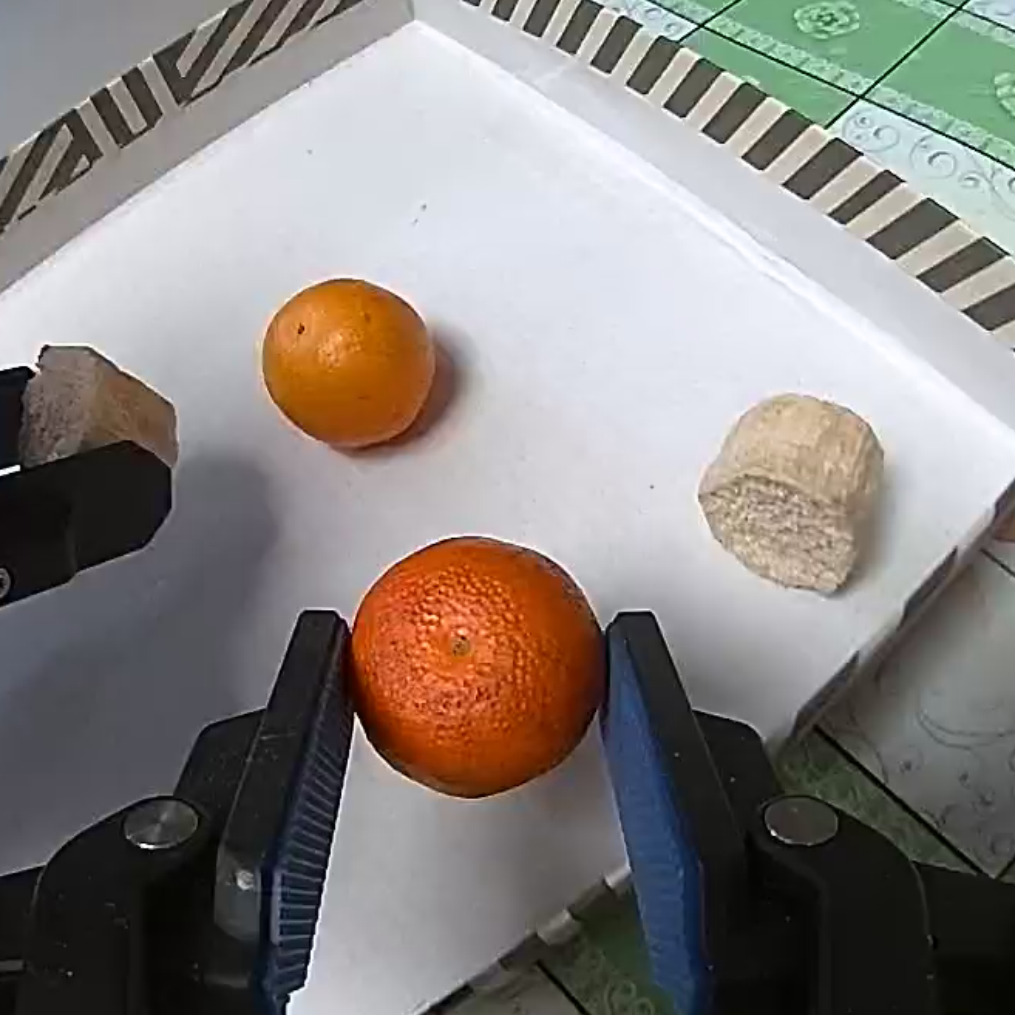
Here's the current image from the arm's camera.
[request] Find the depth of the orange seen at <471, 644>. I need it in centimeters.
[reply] About 10.8 cm.
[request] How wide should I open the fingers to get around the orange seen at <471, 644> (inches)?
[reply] About 1.2 in.
